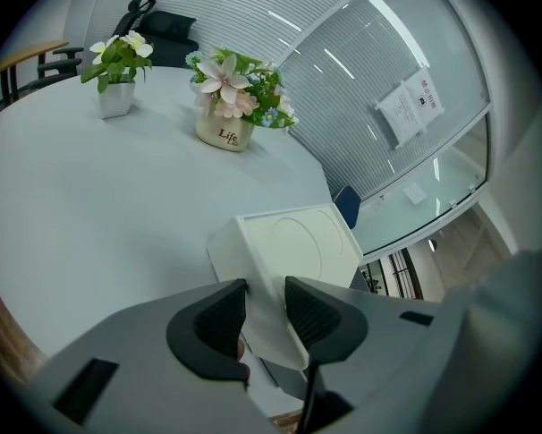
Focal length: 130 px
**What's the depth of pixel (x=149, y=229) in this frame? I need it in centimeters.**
11.4

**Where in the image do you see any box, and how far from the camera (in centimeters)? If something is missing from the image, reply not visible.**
(x=292, y=248), 14.0 cm

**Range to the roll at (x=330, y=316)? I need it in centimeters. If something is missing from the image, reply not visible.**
not visible

